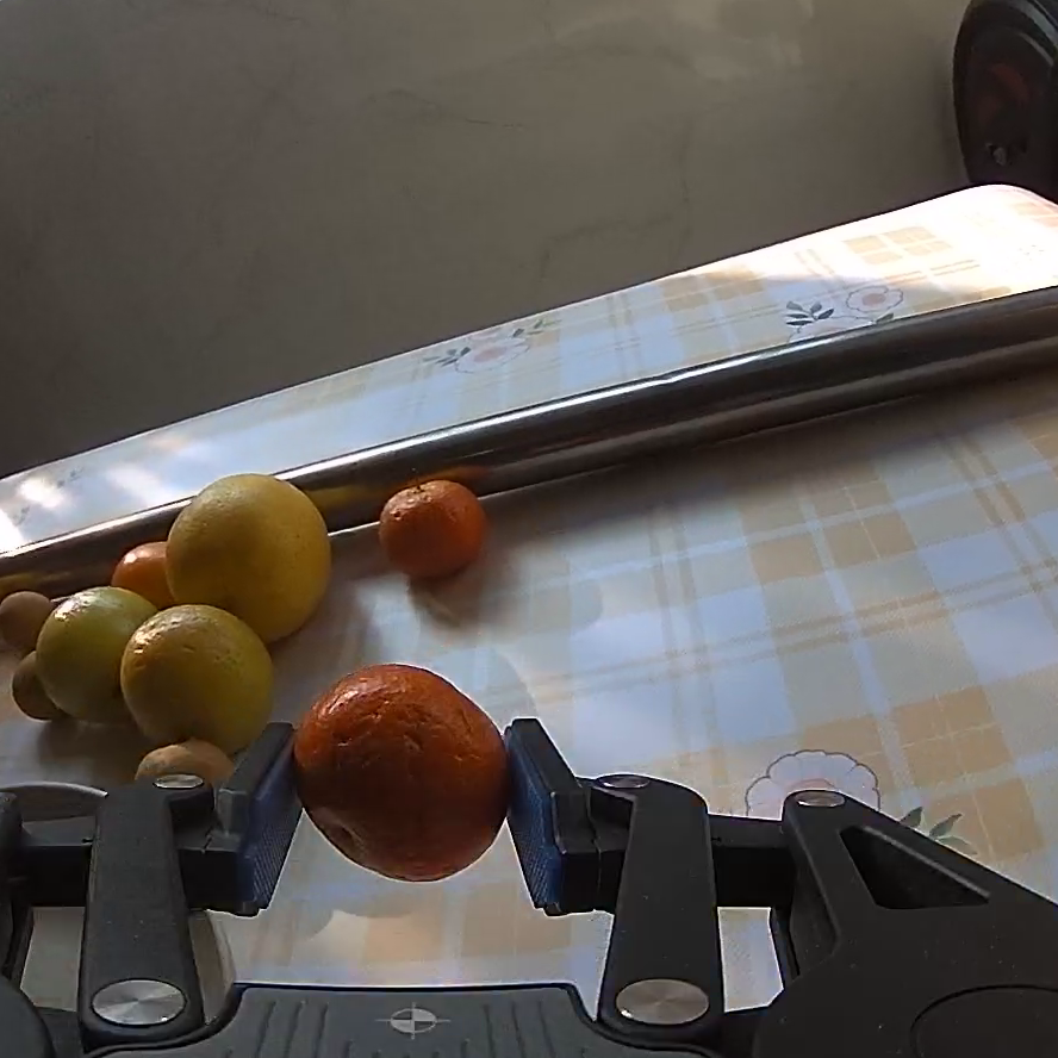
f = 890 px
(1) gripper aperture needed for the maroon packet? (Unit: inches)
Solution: not in frame
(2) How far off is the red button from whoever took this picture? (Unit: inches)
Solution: not in this picture
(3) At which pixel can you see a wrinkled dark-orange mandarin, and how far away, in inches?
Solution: (403, 777), 4.7 inches
